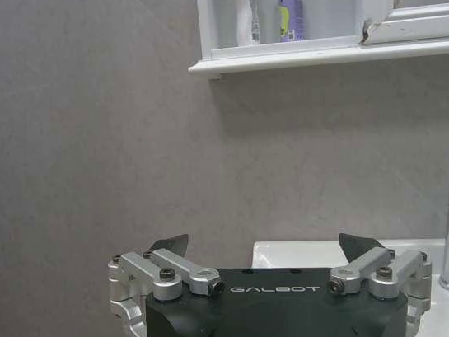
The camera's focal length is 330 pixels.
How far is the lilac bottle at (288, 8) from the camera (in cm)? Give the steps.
True size ≈ 4.0 cm
Opposite edges: (279, 8), (302, 8)
Size in pixels = 302 - 279 = 23 px
Distance from the camera = focal length × true size / size in pixels = 330 × 4.0 / 23 = 57.4 cm
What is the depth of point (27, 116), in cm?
72.2
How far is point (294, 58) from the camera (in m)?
0.506
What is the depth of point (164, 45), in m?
0.654
